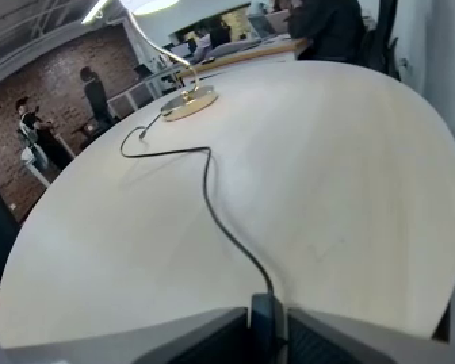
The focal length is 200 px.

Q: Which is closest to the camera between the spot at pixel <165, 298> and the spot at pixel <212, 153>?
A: Measured from the camera, the closer of the spot at pixel <165, 298> and the spot at pixel <212, 153> is the spot at pixel <165, 298>.
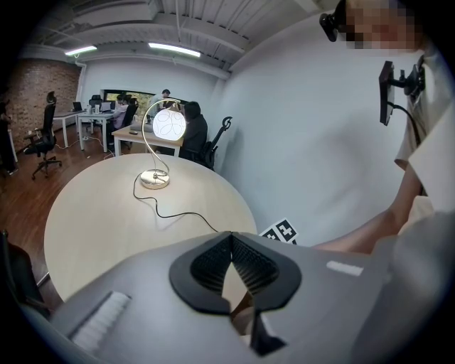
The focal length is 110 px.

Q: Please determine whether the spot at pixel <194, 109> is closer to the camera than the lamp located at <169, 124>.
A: Nope
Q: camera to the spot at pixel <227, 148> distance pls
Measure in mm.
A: The depth of the spot at pixel <227, 148> is 1741 mm.
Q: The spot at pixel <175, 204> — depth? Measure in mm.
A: Looking through the camera, the spot at pixel <175, 204> is about 444 mm away.
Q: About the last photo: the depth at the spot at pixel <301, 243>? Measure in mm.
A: From the lens, the spot at pixel <301, 243> is about 565 mm away.
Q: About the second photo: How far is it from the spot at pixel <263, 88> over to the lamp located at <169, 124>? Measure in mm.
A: In the real scene, the spot at pixel <263, 88> and the lamp located at <169, 124> are separated by 1360 mm, point to point.
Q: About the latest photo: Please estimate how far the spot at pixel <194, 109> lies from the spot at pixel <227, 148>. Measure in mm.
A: Between the spot at pixel <194, 109> and the spot at pixel <227, 148>, the distance is 792 mm.
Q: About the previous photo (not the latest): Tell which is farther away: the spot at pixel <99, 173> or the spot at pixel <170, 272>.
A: Of the two, the spot at pixel <99, 173> and the spot at pixel <170, 272>, the farther is the spot at pixel <99, 173>.
